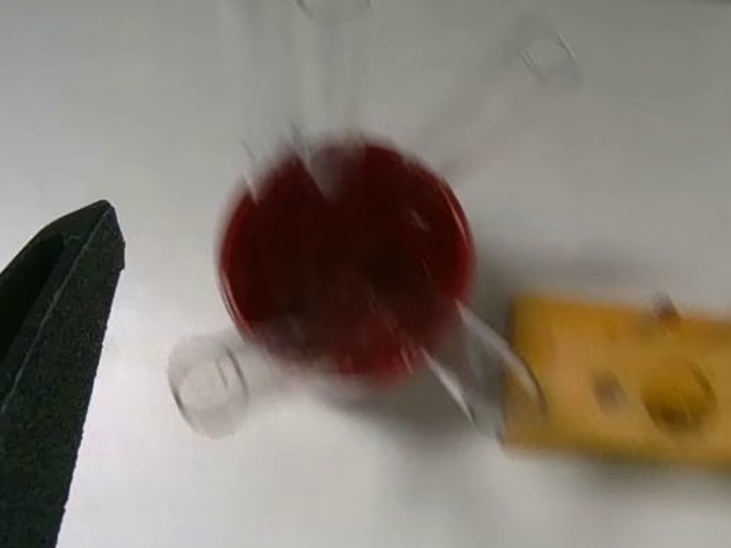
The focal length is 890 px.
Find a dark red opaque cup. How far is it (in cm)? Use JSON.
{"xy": [346, 259], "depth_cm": 32.7}
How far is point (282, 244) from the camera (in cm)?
31.7
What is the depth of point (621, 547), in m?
0.351
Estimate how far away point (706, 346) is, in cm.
28.5
